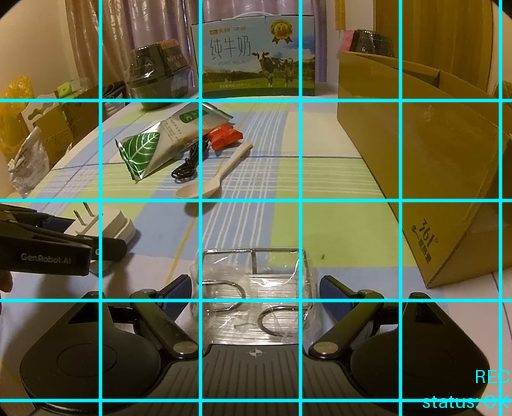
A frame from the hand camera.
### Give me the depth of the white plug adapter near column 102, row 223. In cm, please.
18.3 cm

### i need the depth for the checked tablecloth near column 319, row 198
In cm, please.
23.9 cm

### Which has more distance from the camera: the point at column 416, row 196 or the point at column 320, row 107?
The point at column 320, row 107

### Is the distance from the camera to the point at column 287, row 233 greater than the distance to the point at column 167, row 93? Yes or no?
No

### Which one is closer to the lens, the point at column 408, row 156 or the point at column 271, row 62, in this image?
The point at column 408, row 156

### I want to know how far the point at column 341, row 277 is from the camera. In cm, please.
16.8 cm

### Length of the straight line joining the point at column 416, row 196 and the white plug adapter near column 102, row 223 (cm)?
26.9 cm

